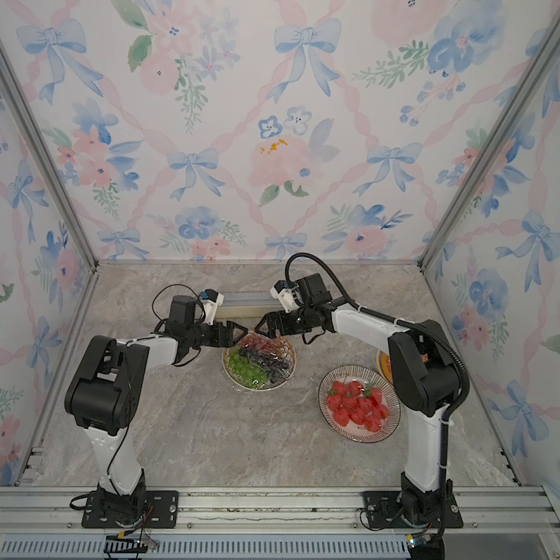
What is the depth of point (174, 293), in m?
1.149
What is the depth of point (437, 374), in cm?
55.8
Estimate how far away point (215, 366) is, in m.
0.983
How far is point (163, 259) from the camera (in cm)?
126.2
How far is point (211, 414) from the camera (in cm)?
89.9
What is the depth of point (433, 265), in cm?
124.0
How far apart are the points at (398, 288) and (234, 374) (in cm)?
64.3
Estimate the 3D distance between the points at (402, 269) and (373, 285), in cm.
13.9
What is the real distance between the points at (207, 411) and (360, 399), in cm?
39.0
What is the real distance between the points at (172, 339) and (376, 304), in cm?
70.7
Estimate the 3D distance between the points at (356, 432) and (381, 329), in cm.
35.2
